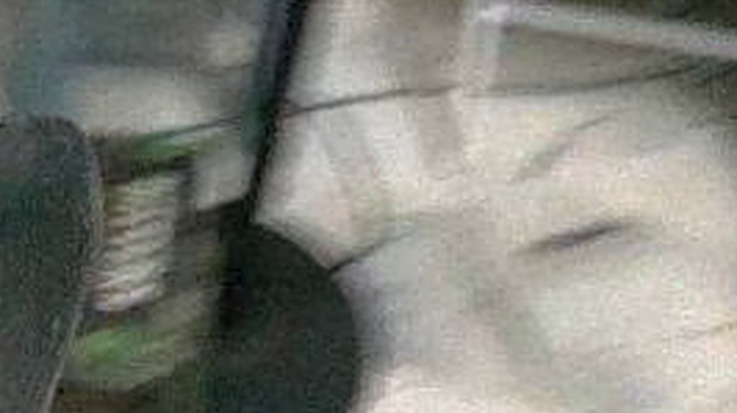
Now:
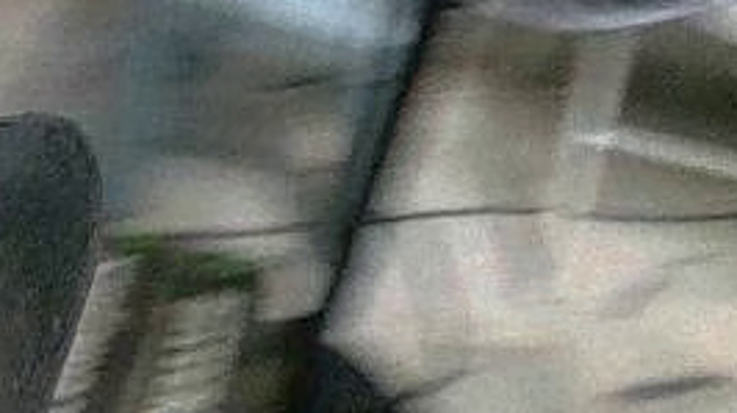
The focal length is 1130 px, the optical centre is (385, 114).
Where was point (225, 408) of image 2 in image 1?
[170, 277]
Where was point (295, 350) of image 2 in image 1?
[229, 229]
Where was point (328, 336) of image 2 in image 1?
[260, 217]
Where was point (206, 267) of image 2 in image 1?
[139, 154]
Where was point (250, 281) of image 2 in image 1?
[181, 163]
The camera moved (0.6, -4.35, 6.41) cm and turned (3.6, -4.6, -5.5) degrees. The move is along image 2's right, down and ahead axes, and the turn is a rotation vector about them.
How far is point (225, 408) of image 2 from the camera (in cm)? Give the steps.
In image 1: (170, 277)
Lens distortion: small
Corrected for the turn = (170, 277) rotated by (-3.6, 4.6, 5.5) degrees = (243, 331)
Shift in y = 331 - 408 = -77 px
Pixels from centre = 331 - 114 = 217 px
Depth = (focal length · move down - pixels from centre · move ahead) / shift = (1130 · (-4.35) - 217 · 6.41) / (-77) = (-4915.5 - 1390.97) / (-77) = -6306.47 / (-77) = 81.9 cm
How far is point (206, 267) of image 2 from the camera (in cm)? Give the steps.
In image 1: (139, 154)
Lens distortion: small
Corrected for the turn = (139, 154) rotated by (-3.6, 4.6, 5.5) degrees = (226, 205)
Shift in y = 205 - 267 = -62 px
Pixels from centre = 205 - 114 = 91 px
Depth = (focal length · move down - pixels from centre · move ahead) / shift = (1130 · (-4.35) - 91 · 6.41) / (-62) = (-4915.5 - 583.31) / (-62) = -5498.81 / (-62) = 88.7 cm
